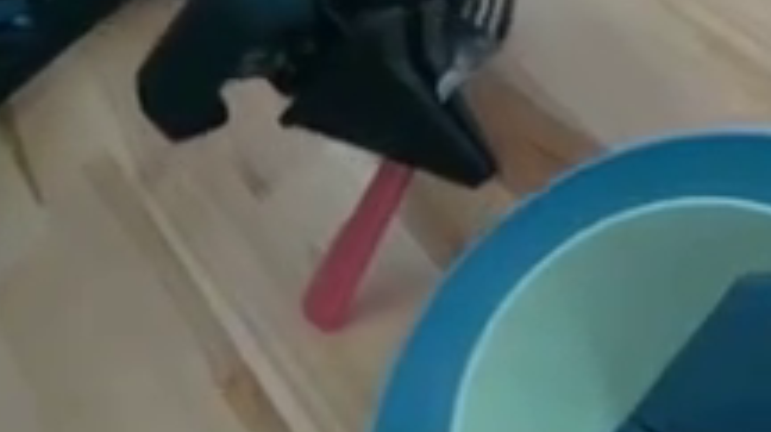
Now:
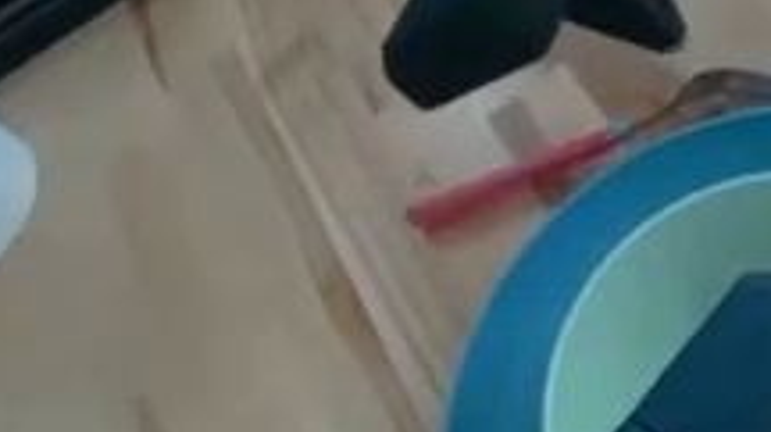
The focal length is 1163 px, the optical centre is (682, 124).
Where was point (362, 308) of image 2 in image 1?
[266, 397]
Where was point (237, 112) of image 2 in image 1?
[117, 214]
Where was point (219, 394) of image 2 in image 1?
out of view
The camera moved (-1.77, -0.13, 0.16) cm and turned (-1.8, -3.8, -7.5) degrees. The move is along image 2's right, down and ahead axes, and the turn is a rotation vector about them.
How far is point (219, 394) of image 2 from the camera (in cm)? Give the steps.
Match in image 1: out of view, so can't triangulate
Depth by eye ~ 49.9 cm
